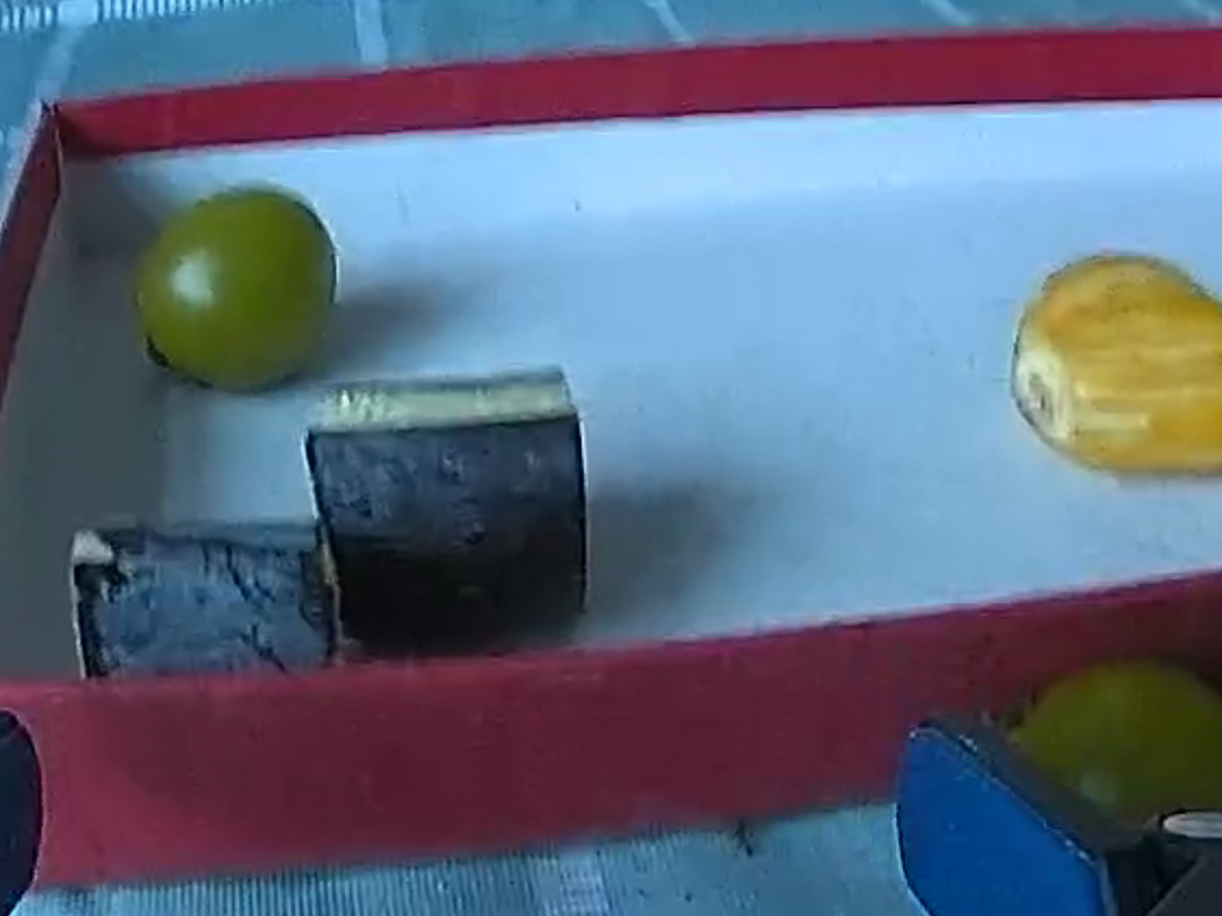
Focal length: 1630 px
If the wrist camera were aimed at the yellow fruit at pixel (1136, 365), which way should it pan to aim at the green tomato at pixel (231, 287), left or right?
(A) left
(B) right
(A)
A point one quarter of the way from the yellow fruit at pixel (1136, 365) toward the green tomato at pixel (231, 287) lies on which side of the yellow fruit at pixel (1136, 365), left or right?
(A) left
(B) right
(A)
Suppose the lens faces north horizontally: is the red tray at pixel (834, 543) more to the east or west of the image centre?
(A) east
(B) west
(A)
